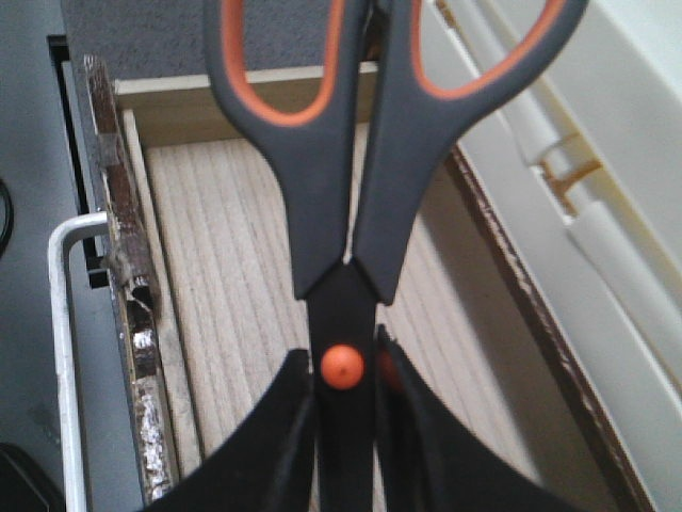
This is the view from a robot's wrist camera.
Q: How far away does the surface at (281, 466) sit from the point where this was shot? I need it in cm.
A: 7.1 cm
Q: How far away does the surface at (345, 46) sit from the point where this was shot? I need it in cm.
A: 9.6 cm
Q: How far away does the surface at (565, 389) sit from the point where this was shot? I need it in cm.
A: 23.4 cm
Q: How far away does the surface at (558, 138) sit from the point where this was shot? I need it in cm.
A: 22.4 cm
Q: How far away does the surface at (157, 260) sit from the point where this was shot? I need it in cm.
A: 25.4 cm
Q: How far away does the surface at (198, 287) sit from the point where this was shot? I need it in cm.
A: 29.8 cm
